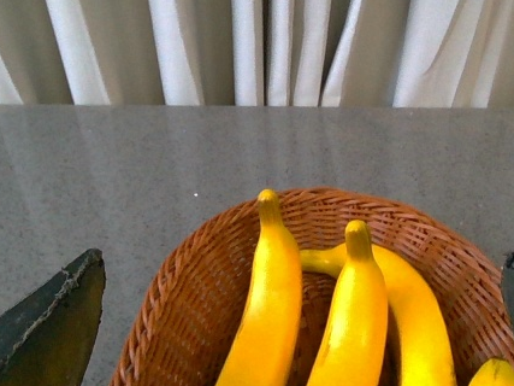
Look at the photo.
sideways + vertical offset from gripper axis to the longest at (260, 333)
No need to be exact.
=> Shift 1 centimeter to the left and 15 centimeters down.
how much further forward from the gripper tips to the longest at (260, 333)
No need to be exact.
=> Around 11 centimeters to go.
